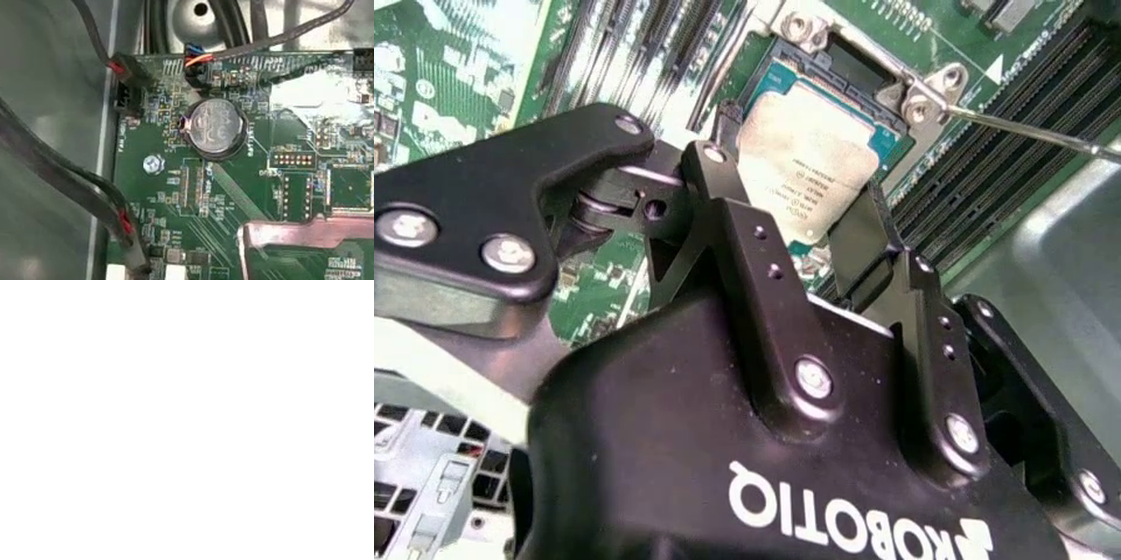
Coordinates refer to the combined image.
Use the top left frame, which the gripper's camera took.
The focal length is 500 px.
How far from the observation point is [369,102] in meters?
0.159

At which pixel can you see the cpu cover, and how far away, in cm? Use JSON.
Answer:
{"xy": [368, 231], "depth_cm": 15.3}

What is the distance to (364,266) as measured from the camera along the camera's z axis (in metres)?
0.152

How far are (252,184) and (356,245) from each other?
1.55 inches

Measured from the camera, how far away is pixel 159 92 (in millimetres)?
177

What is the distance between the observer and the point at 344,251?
0.154m

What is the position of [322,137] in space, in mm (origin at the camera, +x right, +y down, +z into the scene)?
(45, -1, 161)

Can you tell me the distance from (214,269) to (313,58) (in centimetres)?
7.9

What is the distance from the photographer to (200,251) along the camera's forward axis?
16.5cm

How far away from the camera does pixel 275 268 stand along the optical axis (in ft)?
0.520

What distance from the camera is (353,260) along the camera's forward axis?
153mm

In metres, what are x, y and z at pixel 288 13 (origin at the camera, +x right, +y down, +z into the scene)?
(0.040, -0.050, 0.194)

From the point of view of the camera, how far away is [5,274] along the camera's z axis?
0.482 ft

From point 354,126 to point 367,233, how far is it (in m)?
0.035
